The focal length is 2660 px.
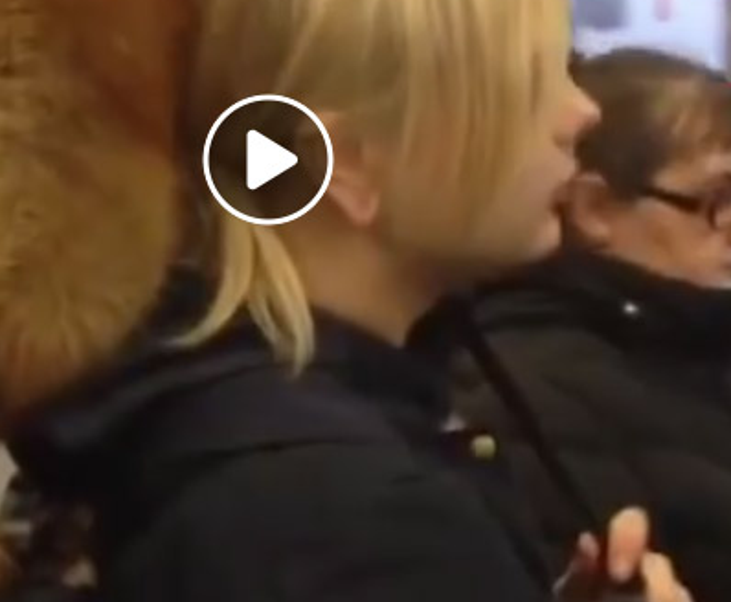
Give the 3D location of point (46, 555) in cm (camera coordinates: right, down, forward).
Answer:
(-18, 14, 150)

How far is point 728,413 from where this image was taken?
223 cm

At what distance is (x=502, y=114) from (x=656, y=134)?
83 centimetres

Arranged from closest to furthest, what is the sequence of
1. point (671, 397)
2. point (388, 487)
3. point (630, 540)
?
point (388, 487), point (630, 540), point (671, 397)

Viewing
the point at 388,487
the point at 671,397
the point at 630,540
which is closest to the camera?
the point at 388,487

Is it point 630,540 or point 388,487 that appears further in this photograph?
point 630,540

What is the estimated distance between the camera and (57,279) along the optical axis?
151 centimetres

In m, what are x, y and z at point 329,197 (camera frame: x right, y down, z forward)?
(-0.02, -0.06, 1.49)

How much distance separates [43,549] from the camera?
1.51 meters

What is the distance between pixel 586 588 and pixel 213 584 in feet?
1.58

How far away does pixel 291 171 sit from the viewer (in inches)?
58.8

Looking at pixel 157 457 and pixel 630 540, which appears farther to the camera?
pixel 630 540

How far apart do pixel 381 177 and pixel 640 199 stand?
0.83 meters

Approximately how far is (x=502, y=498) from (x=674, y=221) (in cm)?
86

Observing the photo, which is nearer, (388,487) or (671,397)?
(388,487)

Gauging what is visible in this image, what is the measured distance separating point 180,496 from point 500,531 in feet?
0.56

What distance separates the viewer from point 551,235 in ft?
5.11

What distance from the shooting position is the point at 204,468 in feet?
4.60

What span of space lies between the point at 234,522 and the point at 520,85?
0.97 ft

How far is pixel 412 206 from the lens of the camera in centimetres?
148

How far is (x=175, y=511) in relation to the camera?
1401 millimetres

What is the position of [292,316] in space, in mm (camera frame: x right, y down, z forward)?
(-40, 9, 1463)

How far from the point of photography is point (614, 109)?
90.9 inches
